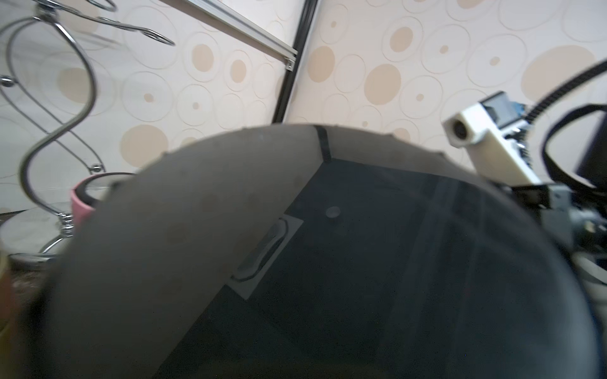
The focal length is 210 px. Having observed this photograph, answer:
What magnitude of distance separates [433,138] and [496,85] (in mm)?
158

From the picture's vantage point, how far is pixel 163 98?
1.639ft

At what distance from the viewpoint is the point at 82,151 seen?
0.43 meters

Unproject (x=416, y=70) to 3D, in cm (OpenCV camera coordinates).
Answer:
(30.9, -29.7, 56.6)

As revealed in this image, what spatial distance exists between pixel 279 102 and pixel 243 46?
0.23m

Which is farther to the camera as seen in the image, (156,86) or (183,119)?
(183,119)

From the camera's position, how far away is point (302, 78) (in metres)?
0.76

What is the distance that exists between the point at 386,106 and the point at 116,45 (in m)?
0.64

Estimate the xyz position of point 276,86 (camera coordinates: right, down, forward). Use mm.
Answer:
(-88, -343, 753)

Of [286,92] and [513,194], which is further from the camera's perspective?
[286,92]

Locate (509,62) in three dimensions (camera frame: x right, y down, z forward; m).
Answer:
(0.464, -0.264, 0.469)

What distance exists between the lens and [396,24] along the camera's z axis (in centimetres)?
57.4

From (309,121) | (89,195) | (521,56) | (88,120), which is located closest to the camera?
(89,195)

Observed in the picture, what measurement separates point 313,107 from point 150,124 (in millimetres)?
490

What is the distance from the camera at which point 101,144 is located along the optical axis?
44.8 cm

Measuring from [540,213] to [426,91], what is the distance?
1.635 feet

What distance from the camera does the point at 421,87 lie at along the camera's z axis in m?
0.57

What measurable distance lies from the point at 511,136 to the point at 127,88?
625 millimetres

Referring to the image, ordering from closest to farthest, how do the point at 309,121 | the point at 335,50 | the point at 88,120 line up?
the point at 88,120 < the point at 335,50 < the point at 309,121

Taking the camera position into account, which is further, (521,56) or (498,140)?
(521,56)

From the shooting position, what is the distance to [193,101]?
558 millimetres

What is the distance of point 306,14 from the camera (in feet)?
2.24

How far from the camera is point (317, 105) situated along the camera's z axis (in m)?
0.74
